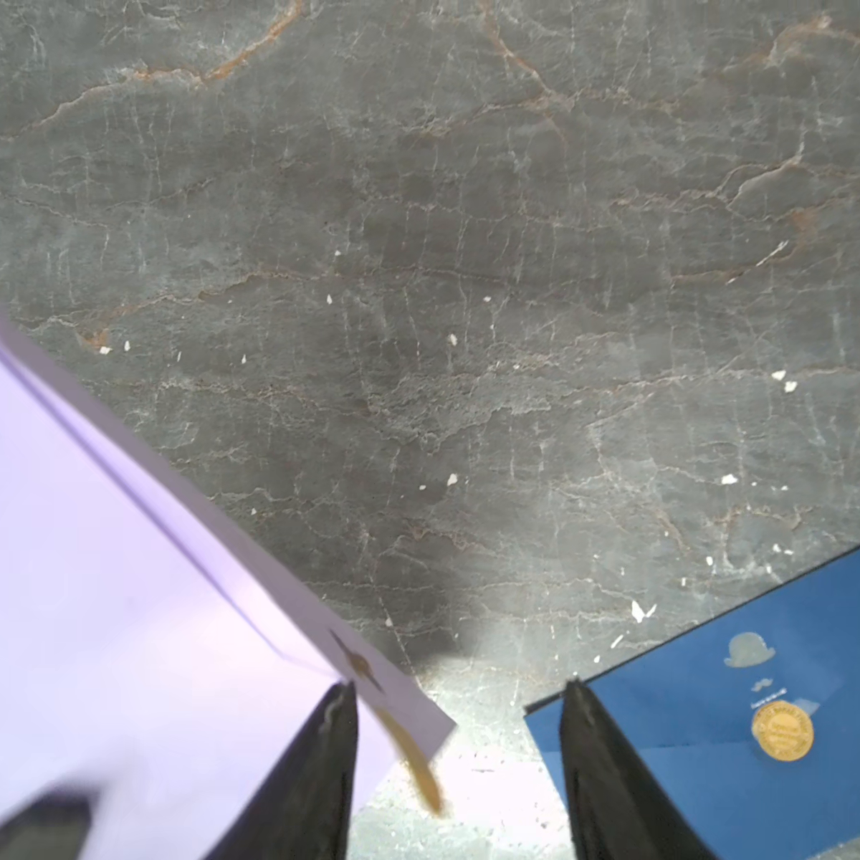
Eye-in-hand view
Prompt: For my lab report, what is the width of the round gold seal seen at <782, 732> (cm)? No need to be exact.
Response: 3 cm

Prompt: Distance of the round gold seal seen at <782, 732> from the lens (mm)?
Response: 229 mm

